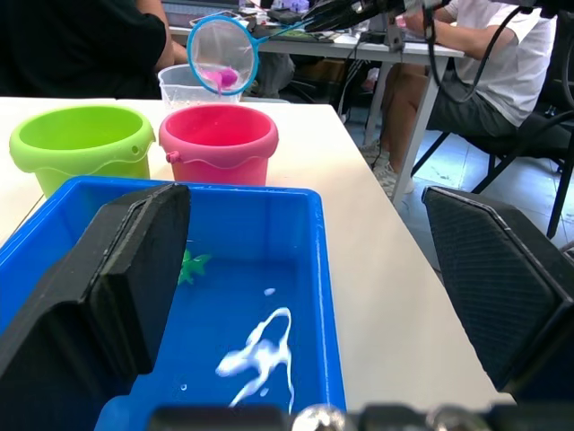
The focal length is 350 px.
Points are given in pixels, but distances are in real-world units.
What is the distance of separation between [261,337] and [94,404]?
0.19 meters

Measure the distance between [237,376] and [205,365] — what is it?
22 mm

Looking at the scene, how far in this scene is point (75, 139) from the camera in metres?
0.37

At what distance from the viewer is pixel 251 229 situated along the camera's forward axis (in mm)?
285

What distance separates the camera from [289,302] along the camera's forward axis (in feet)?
0.90

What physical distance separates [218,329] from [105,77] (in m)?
0.91

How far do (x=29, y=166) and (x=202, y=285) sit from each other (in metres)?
0.17

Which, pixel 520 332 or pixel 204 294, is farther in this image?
pixel 204 294

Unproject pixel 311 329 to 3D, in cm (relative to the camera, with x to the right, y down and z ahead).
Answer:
(1.4, 6.5, 19.7)

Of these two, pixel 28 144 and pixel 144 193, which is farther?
pixel 28 144

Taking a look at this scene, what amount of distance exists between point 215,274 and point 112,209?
22.7cm

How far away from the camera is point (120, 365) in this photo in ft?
0.21

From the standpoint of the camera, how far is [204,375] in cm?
22.0

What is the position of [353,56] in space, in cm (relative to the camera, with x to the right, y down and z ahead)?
(20.7, -48.0, 106.8)

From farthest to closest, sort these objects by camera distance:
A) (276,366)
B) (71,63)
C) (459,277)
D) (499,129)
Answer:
(499,129) > (71,63) > (276,366) > (459,277)

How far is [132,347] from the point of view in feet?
0.21

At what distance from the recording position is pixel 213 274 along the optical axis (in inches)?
11.44

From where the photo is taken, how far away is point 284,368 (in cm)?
22.9

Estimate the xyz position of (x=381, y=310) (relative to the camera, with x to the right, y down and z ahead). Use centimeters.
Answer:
(8.0, 8.1, 29.3)

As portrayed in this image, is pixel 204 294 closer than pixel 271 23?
Yes

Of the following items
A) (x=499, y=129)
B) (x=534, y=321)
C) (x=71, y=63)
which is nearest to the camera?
(x=534, y=321)

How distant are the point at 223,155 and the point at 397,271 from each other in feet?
0.63

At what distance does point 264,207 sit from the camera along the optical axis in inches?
10.80
